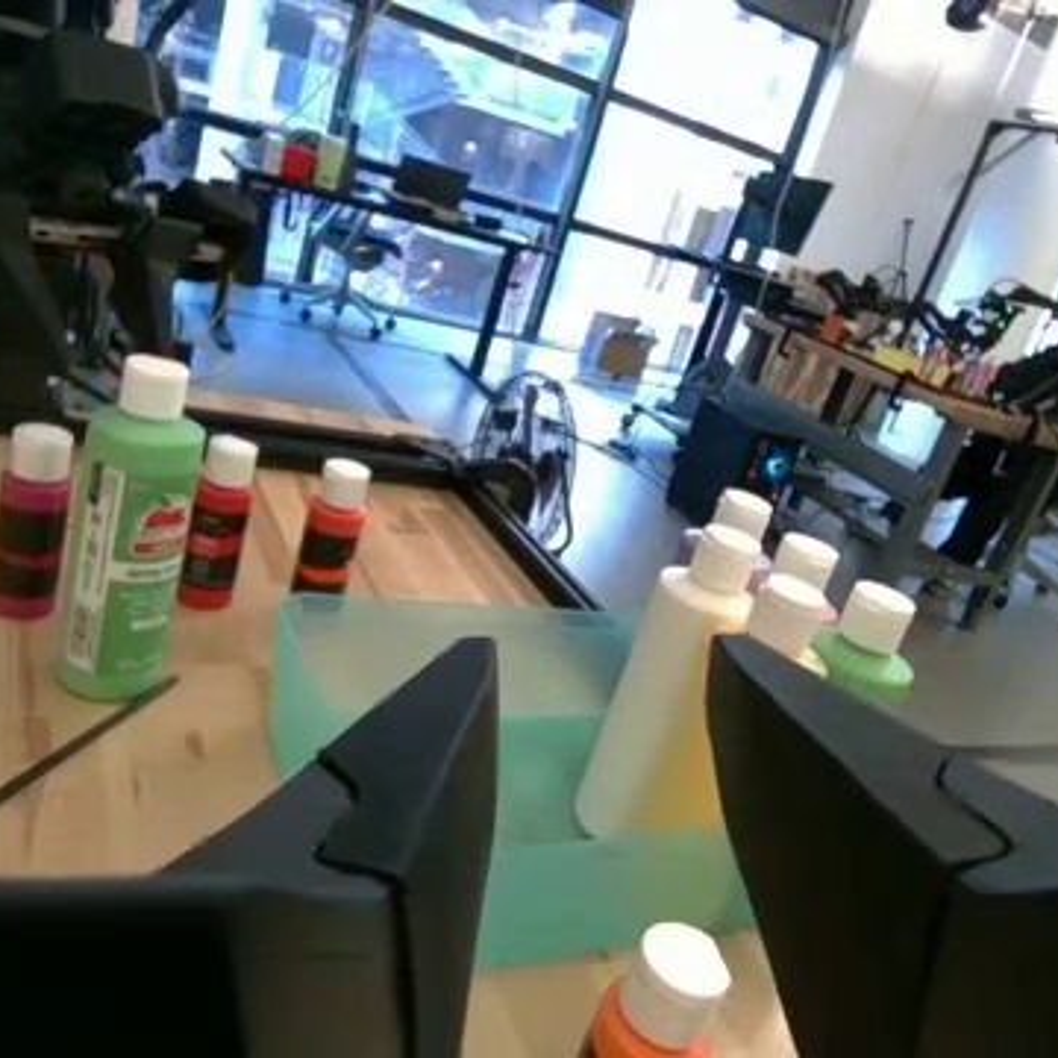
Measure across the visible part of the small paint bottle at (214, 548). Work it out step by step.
Physical size ≈ 10.3 cm
Opposite edges: (202, 610), (236, 440)
Apparent size = √((236 − 202)² + (610 − 440)²) = 173 px
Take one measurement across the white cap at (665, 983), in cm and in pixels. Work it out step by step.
Physical size ≈ 2.4 cm
Opposite edges: (634, 967), (715, 1008)
Apparent size = √((715 − 634)² + (1008 − 967)²) = 91 px
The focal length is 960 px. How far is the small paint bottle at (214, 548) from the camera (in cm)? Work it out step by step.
Depth = focal length × physical size ÷ apparent size = 960 × 10.3 ÷ 173 = 57.2 cm
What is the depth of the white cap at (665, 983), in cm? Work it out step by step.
Depth = focal length × physical size ÷ apparent size = 960 × 2.4 ÷ 91 = 25.3 cm
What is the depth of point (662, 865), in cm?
38.1
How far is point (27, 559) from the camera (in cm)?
48.1
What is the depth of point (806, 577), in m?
0.437
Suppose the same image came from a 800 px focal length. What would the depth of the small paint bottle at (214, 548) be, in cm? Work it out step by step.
Depth = focal length × physical size ÷ apparent size = 800 × 10.3 ÷ 173 = 47.6 cm
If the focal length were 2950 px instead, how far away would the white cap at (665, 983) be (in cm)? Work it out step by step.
Depth = focal length × physical size ÷ apparent size = 2950 × 2.4 ÷ 91 = 77.8 cm
